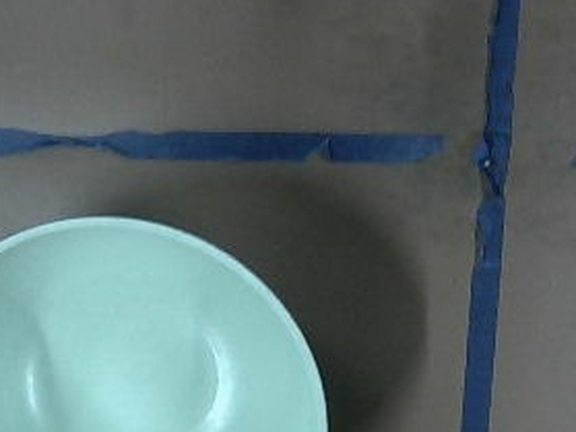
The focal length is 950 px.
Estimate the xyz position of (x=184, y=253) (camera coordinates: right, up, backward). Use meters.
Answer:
(-0.034, -0.012, -0.318)

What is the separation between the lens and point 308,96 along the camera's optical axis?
1.087 ft

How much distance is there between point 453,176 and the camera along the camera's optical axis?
33.3cm

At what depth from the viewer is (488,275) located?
0.338 m

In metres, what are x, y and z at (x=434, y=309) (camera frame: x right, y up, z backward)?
(0.053, -0.033, -0.341)

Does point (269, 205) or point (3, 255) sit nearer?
point (3, 255)

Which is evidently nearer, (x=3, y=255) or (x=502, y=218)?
(x=3, y=255)

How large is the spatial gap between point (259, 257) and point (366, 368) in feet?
0.187

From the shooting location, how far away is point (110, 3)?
0.329 meters

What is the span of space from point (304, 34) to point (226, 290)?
90 mm

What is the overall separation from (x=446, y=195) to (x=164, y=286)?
104 mm

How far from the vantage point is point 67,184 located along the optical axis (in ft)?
1.119

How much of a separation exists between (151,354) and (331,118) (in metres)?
0.106

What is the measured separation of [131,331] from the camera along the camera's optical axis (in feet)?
1.125

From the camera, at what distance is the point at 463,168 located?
1.090 feet

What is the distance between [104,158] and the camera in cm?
33.9

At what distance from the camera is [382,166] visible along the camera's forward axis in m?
0.334

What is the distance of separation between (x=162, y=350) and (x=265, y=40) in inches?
4.52

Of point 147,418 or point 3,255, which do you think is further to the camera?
point 147,418

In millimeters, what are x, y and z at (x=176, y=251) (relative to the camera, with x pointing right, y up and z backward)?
(-37, -12, -320)

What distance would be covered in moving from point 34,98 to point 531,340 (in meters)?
0.195
